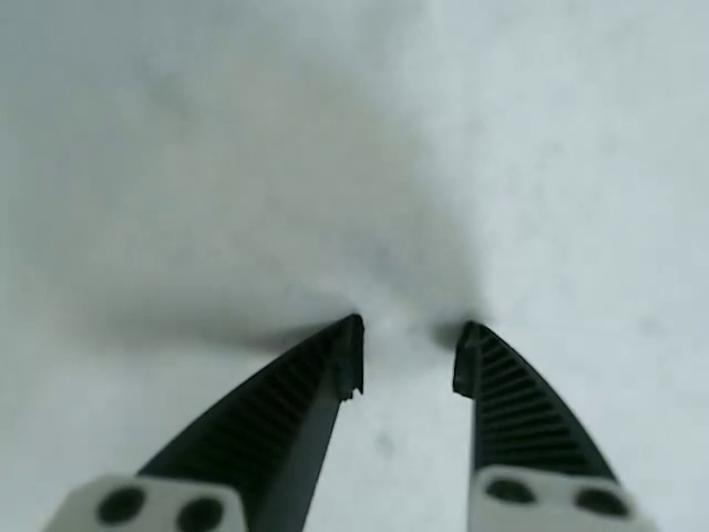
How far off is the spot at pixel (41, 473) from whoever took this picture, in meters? 0.167
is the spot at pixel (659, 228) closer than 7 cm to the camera no
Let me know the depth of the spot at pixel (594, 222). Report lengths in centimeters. 14.0
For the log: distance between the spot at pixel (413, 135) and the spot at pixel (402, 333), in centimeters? 5.9
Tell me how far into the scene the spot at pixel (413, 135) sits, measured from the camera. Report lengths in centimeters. 12.8
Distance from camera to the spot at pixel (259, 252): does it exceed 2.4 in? yes
